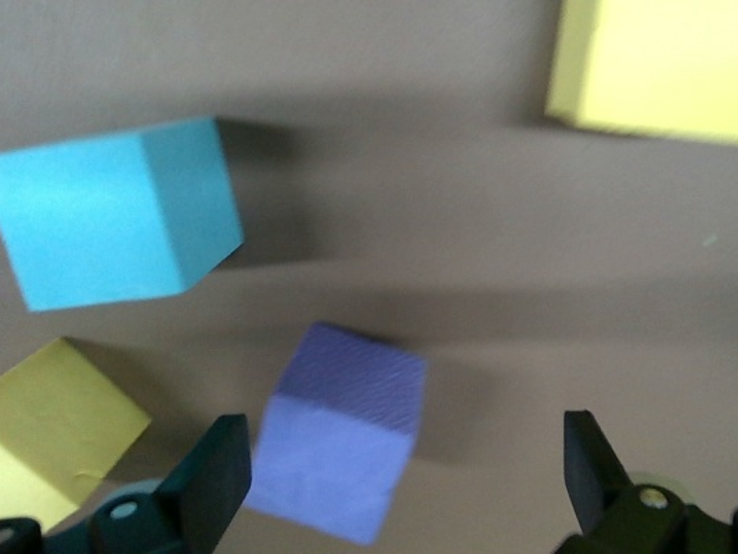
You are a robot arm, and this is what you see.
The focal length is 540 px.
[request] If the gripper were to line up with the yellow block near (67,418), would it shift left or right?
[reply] Confirmed: left.
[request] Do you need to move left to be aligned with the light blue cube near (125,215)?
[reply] yes
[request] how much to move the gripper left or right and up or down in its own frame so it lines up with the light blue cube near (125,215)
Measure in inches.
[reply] Go 3.9 inches to the left and 2.4 inches up.
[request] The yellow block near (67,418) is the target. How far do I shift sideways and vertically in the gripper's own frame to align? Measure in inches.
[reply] The sideways and vertical offset from the gripper's axis to the yellow block near (67,418) is 6.4 inches to the left and 1.6 inches down.
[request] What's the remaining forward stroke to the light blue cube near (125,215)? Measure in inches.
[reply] Something like 1.2 inches.
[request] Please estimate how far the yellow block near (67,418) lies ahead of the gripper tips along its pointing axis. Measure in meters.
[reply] Roughly 0.080 meters ahead of the tips.
